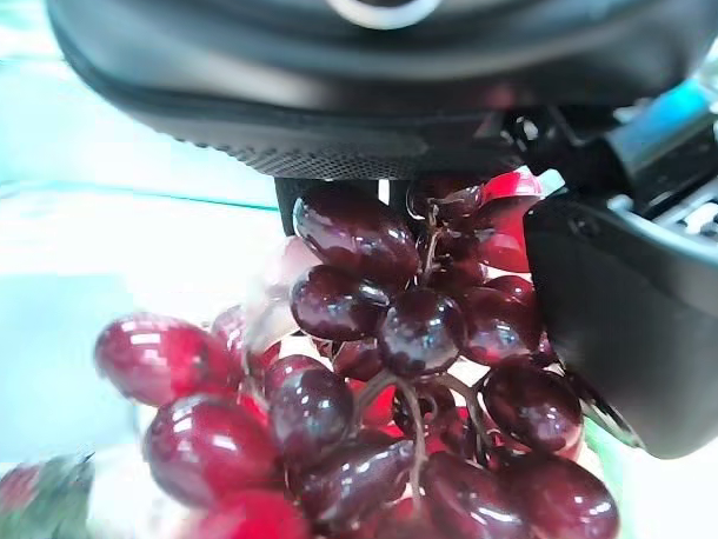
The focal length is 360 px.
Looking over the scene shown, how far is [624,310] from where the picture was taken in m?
0.06

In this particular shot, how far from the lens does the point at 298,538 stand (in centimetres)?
6.6

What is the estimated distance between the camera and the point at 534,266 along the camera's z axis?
2.99 inches

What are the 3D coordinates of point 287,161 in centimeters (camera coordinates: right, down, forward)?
(-1.4, -2.2, 7.4)

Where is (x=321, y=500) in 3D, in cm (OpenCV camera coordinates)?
(-0.7, 4.6, 6.9)

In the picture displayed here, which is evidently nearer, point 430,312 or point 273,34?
point 273,34

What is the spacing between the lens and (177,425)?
0.234 feet

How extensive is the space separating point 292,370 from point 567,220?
2.52 inches

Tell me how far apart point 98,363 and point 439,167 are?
86 mm

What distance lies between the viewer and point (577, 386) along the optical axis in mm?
83

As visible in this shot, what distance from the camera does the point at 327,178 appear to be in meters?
0.09

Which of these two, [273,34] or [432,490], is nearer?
[273,34]

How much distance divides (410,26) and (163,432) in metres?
0.08

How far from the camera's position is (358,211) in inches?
3.49

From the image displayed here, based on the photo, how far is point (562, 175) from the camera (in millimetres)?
62

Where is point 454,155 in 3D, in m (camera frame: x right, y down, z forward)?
(0.018, -0.022, 0.068)

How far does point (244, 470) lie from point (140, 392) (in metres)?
0.03

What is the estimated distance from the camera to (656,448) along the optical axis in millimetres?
76
